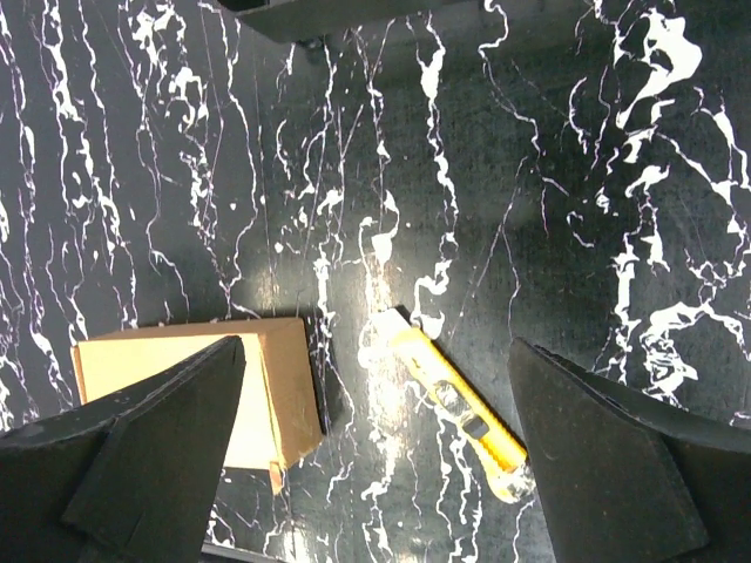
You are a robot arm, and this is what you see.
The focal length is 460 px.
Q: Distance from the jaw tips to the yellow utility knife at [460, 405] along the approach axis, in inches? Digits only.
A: 1.9
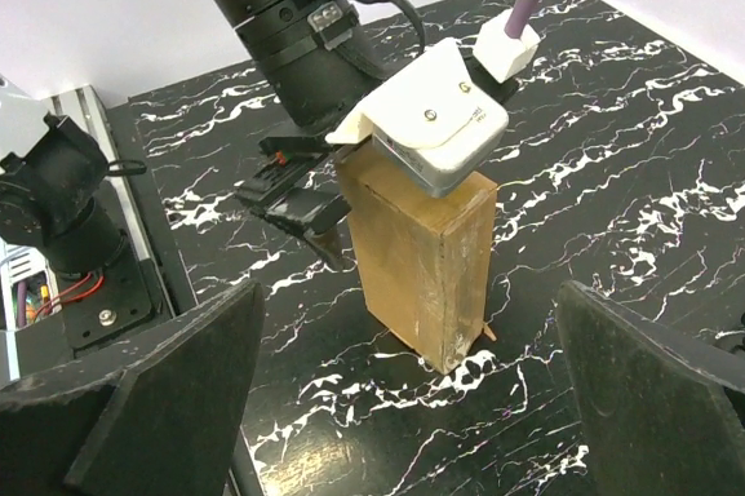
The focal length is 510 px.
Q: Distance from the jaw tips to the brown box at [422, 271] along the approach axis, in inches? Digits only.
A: 3.9
